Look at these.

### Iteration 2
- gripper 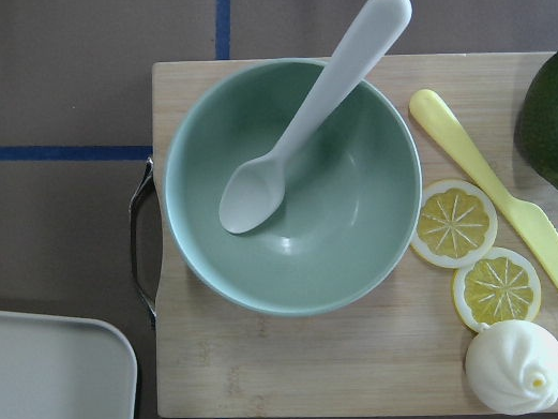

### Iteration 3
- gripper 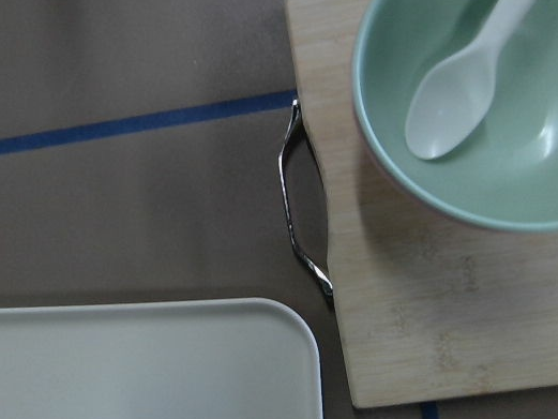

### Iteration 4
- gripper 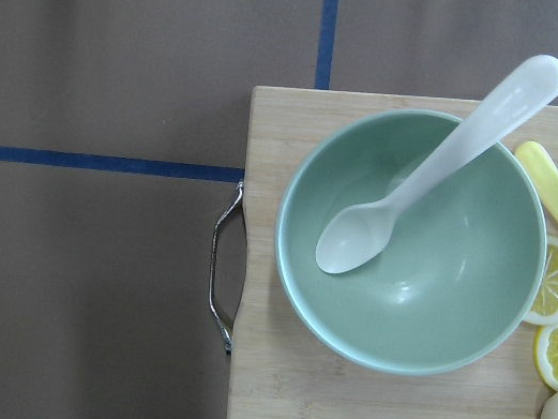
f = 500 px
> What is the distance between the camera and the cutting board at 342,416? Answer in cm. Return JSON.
{"result_cm": 32.7}
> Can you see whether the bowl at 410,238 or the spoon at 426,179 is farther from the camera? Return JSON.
{"result": "bowl"}
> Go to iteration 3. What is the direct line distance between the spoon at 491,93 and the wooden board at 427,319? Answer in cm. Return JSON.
{"result_cm": 11.8}
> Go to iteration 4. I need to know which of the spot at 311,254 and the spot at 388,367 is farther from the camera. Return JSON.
{"result": "spot at 311,254"}
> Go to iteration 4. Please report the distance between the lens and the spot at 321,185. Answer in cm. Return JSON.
{"result_cm": 28.2}
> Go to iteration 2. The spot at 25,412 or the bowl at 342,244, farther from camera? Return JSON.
{"result": "spot at 25,412"}
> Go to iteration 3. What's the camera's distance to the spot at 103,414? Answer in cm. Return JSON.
{"result_cm": 28.9}
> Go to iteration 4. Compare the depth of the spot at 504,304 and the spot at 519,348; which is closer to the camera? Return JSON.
{"result": "spot at 504,304"}
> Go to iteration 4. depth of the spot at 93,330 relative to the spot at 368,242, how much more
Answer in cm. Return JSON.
{"result_cm": 4.7}
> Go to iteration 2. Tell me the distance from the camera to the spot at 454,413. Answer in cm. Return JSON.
{"result_cm": 33.0}
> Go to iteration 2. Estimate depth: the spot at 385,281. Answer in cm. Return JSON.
{"result_cm": 33.1}
